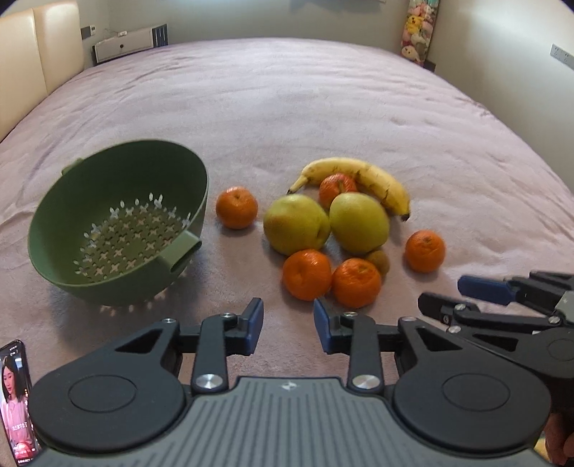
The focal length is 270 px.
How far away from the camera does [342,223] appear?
0.259 meters

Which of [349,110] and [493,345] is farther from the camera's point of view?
[349,110]

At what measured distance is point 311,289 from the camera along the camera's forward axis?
0.760ft

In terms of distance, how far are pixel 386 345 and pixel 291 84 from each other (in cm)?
68.8

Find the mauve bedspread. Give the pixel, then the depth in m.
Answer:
(287, 89), 0.585 m

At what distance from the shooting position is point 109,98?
0.586m

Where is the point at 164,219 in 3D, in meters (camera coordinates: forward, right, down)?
(0.294, -0.147, -0.024)

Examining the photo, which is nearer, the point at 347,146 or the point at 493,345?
the point at 493,345

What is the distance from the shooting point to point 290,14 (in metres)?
1.584

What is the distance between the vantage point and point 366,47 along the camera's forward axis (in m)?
1.242

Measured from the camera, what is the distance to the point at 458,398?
47 millimetres

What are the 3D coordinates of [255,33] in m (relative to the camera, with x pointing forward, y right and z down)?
(1.668, -0.263, -1.649)

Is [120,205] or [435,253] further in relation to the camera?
[120,205]

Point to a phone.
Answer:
[15,402]

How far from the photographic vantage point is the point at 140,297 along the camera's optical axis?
0.198m

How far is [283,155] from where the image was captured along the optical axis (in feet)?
1.283

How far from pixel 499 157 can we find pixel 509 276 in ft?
1.342

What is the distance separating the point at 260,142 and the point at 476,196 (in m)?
0.371

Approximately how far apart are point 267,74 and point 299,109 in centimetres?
27.9
